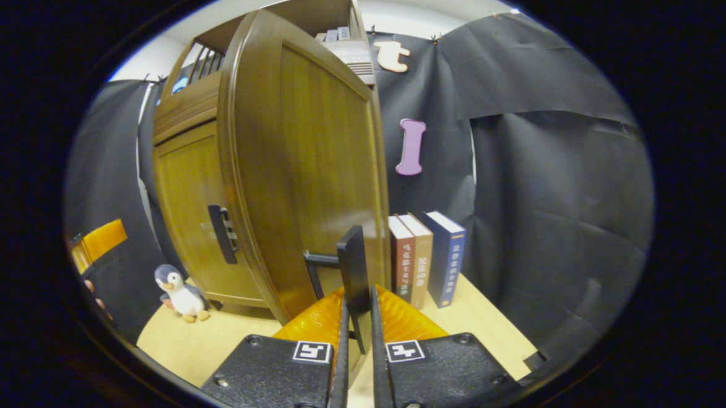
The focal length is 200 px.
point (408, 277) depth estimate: 45.2 cm
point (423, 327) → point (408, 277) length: 40.6 cm
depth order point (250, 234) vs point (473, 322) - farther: Point (473, 322)
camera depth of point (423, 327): 7.8 cm
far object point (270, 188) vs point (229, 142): Point (270, 188)
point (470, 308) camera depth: 44.4 cm
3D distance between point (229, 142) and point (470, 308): 65.3 cm
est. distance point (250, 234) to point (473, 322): 57.7 cm
